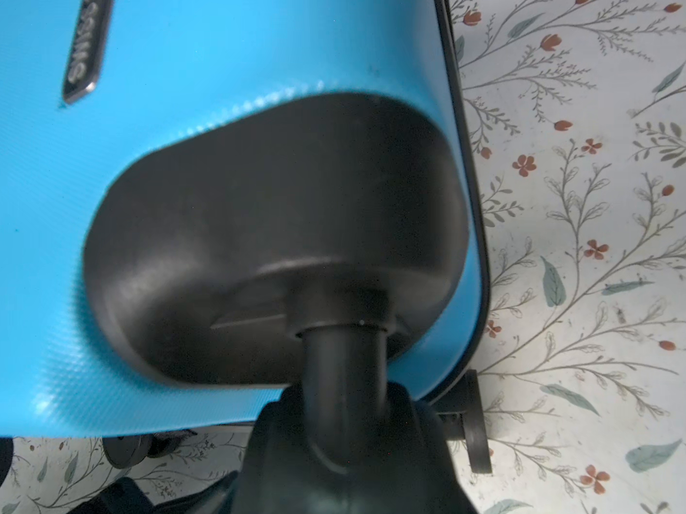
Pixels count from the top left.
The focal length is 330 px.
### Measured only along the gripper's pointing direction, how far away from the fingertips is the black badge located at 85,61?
4.2 centimeters.

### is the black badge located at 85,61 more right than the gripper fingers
nope

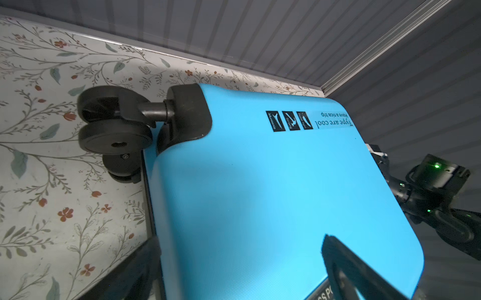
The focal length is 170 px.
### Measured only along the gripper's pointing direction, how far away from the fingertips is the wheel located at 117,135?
7.0 centimeters.

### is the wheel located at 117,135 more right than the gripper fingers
nope

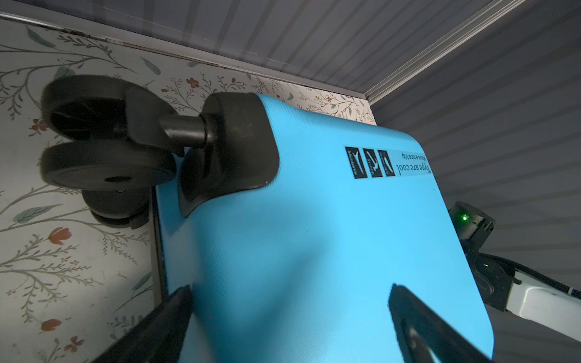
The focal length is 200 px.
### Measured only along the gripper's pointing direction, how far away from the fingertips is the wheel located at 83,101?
2.8 centimeters.

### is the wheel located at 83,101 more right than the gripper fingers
nope

